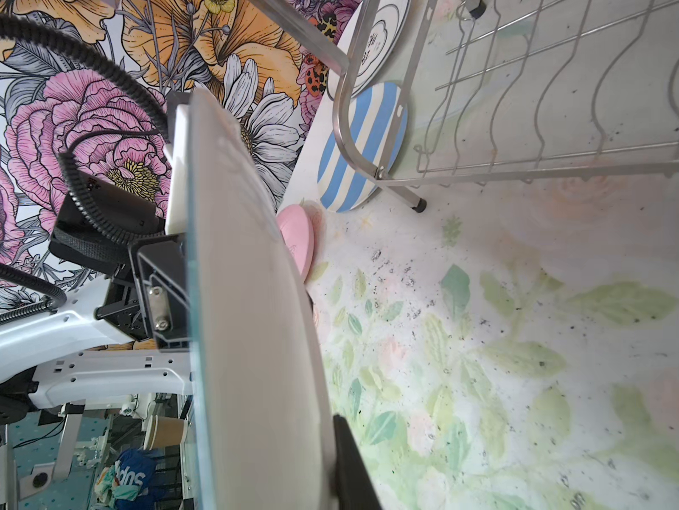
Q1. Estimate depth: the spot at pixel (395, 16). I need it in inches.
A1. 18.9

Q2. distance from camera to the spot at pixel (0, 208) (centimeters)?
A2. 46.0

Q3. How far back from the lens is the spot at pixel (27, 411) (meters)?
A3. 0.312

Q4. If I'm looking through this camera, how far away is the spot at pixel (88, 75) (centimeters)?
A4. 45.9

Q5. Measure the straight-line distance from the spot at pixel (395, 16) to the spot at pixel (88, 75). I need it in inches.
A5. 20.5

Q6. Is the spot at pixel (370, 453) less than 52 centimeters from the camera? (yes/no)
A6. Yes

